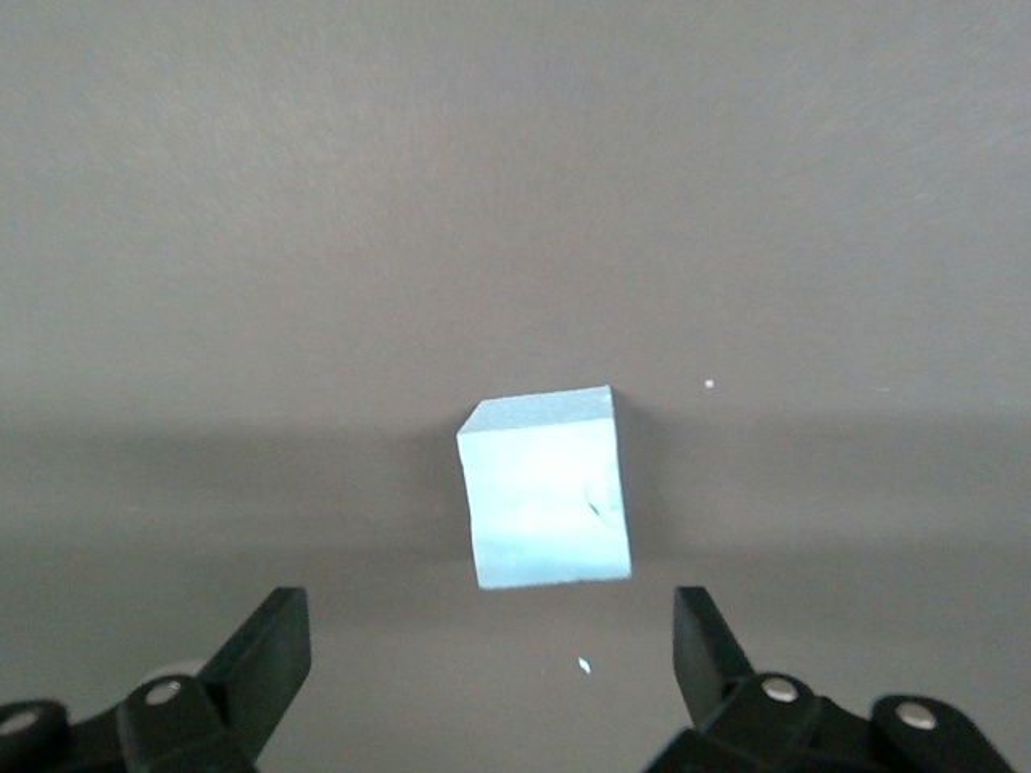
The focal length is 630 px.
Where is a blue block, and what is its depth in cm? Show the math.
Position in the image: (545, 488)
Edge pixels: (468, 499), (620, 481)
Size in the image = sqrt((620 - 468)**2 + (499 - 481)**2) = 153 px
Real size ~ 5.4 cm
Depth = focal length * real size / size in the image = 630 * 5.4 / 153 = 22.2 cm
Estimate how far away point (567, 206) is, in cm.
26.7
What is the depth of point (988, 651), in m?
0.285
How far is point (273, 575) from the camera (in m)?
0.312
